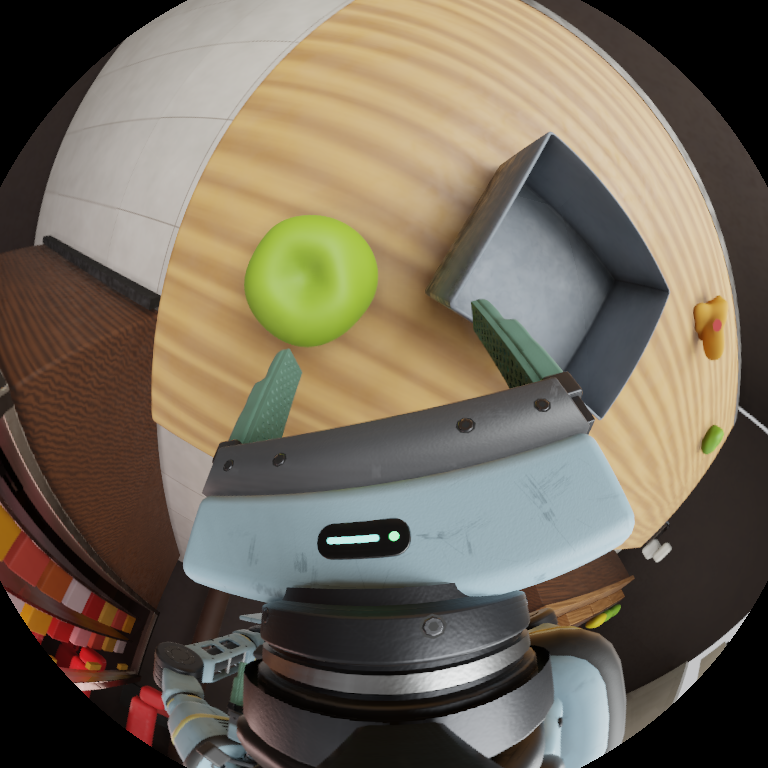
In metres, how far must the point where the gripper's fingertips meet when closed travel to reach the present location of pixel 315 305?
0.072

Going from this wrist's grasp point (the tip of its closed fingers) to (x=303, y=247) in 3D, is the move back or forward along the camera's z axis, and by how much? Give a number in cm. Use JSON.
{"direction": "forward", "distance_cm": 2.2}

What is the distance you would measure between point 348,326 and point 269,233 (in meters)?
0.104

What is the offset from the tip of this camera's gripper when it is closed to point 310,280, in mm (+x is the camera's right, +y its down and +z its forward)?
(-57, -56, 41)

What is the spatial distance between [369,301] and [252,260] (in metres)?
0.107

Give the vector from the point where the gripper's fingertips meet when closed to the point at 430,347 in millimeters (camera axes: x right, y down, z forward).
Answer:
(53, -13, 129)

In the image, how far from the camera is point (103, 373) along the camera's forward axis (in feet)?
2.165

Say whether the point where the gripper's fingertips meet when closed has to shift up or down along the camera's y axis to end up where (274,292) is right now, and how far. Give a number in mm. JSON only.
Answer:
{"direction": "up", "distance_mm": 44}

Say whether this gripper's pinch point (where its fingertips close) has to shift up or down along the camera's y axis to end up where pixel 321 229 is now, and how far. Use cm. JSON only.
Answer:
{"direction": "up", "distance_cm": 9.1}

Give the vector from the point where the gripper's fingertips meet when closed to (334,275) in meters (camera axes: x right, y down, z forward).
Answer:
(-0.035, -0.055, 0.033)

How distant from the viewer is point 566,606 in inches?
53.72

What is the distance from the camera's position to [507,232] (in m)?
0.222

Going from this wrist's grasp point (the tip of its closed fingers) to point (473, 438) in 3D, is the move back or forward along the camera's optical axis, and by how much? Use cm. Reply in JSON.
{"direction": "back", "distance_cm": 9.4}

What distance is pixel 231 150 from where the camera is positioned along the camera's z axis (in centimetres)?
17.1

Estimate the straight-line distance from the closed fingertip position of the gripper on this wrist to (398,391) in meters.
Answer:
0.156

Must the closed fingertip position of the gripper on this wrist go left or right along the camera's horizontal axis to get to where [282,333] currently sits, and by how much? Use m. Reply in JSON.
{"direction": "left", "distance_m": 0.082}

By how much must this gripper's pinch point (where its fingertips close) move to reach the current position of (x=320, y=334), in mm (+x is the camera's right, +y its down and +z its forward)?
(-49, -12, 52)

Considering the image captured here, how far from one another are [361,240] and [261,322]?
10.9cm

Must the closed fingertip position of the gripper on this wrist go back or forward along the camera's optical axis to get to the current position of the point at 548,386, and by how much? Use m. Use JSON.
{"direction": "back", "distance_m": 0.090}

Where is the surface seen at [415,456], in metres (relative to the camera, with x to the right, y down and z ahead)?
(0.007, 0.016, 0.057)
